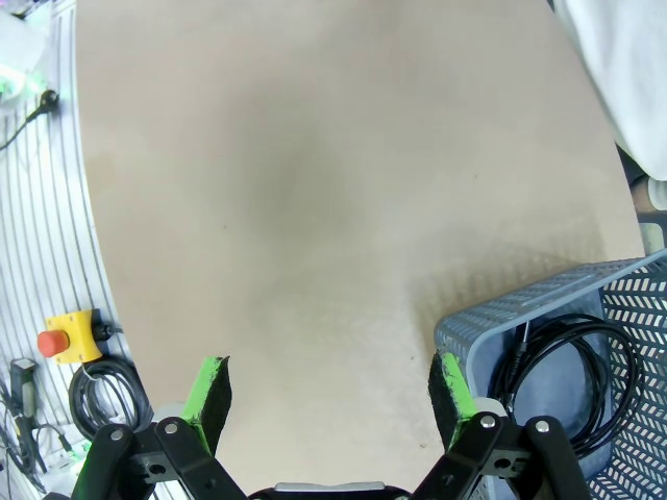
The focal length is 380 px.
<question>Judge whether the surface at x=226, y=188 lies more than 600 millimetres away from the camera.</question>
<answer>no</answer>
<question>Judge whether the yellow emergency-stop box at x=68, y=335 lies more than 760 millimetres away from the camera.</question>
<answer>no</answer>
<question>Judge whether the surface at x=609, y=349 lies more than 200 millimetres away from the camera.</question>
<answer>yes</answer>
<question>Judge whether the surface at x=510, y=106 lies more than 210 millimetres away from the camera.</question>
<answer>yes</answer>
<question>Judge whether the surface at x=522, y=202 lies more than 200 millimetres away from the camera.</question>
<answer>yes</answer>
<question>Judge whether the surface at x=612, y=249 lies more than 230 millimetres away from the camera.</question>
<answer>yes</answer>
